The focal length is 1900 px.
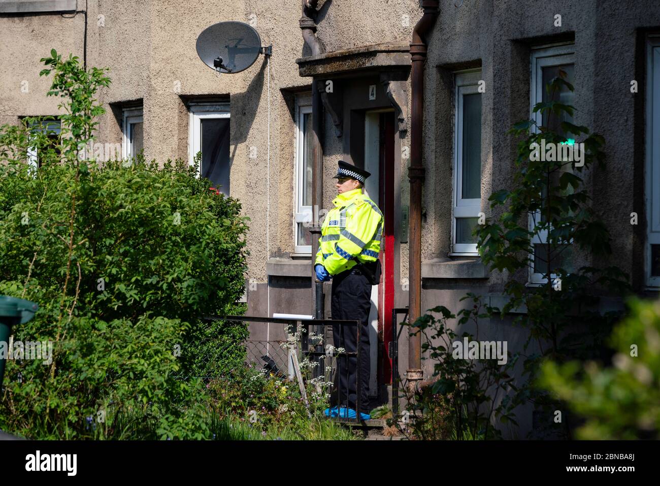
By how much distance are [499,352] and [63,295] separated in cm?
507

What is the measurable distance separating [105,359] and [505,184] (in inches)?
228

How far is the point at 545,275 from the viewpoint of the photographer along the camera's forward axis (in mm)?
14742

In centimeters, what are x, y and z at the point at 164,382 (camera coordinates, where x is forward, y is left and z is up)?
(1170, 102, -86)

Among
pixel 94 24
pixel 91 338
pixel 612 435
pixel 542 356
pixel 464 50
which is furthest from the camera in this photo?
pixel 94 24

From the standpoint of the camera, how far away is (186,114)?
24.3m

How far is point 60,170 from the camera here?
43.2 ft

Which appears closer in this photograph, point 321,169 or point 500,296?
point 500,296

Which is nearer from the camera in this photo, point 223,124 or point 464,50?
point 464,50

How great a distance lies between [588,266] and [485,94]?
3.04 m

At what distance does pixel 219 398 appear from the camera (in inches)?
685

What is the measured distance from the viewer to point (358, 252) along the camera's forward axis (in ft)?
57.7

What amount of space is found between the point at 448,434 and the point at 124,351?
12.8 feet

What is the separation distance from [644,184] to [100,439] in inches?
196

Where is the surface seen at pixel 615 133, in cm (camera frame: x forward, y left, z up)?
(1479, -222, 85)

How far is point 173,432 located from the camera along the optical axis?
11906 millimetres

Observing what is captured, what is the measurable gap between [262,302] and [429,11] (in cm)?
549

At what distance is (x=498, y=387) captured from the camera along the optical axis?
1495 centimetres

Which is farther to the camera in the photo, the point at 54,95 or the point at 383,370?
the point at 383,370

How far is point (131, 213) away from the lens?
40.9 feet

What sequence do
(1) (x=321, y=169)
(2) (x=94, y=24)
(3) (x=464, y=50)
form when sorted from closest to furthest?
(3) (x=464, y=50), (1) (x=321, y=169), (2) (x=94, y=24)

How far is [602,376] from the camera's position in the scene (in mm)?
3701

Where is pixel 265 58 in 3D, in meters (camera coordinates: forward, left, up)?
(22.77, 0.78, 2.22)
